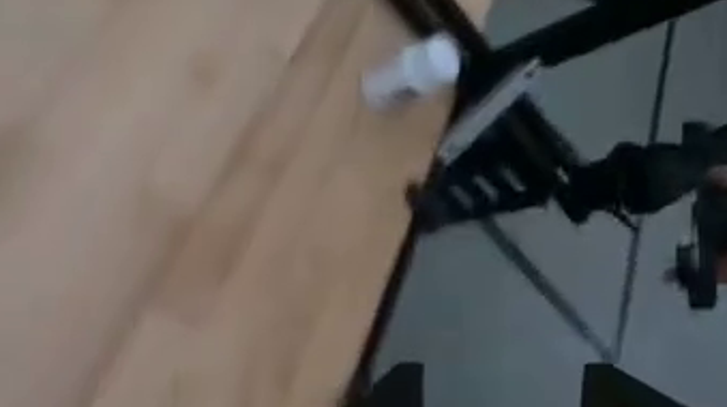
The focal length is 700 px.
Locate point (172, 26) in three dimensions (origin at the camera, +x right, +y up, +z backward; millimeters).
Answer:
(-148, 138, -590)

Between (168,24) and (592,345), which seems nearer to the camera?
(168,24)

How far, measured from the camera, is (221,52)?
2.027 feet

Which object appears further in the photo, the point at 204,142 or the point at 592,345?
the point at 592,345

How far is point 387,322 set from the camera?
0.682 meters

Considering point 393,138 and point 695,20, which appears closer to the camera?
point 393,138

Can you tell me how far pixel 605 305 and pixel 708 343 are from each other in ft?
3.480

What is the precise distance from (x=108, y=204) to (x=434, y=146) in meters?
0.383

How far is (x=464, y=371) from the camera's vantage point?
2.019m

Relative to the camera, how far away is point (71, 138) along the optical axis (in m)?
0.513

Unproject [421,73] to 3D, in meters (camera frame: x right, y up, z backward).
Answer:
(0.058, 0.123, -0.680)

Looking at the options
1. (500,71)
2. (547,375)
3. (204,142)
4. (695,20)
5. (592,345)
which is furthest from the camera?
(695,20)

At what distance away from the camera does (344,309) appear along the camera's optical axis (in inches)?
25.51

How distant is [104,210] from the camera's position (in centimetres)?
51.7

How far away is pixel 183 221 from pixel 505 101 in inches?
15.69

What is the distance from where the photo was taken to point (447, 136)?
2.641ft

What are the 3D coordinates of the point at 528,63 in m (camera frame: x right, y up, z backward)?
(0.186, 0.156, -0.780)

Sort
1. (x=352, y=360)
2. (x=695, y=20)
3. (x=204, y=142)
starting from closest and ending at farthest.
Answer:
1. (x=204, y=142)
2. (x=352, y=360)
3. (x=695, y=20)

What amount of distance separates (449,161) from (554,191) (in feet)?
0.673

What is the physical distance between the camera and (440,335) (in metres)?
1.977

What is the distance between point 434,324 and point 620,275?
3.942ft

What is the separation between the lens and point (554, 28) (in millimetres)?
750

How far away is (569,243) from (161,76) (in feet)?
7.283
